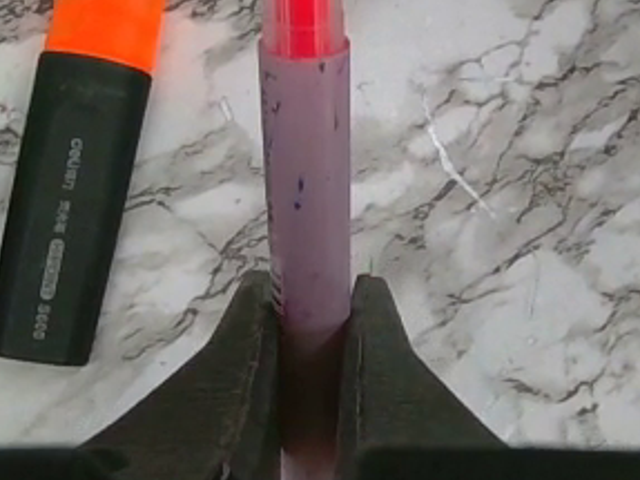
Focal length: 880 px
What distance is the point at x=451, y=141 from the camera at?
24.9 centimetres
How far is the point at x=511, y=454 from me, looking through this camera?
3.5 centimetres
If I'm looking through this camera, how far away is the point at x=360, y=311?
12.5 centimetres
How far away does the point at x=594, y=306 sit from the point where this was shot?
25.2 centimetres
